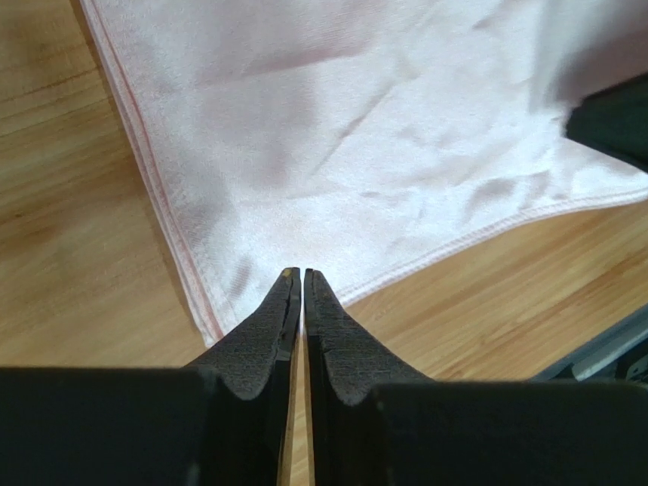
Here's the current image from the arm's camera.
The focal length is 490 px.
Prompt: How far do I shift left or right to line up with the cloth at [348, 79]? Report lengths in millimeters. Positive means right.
Response: 16

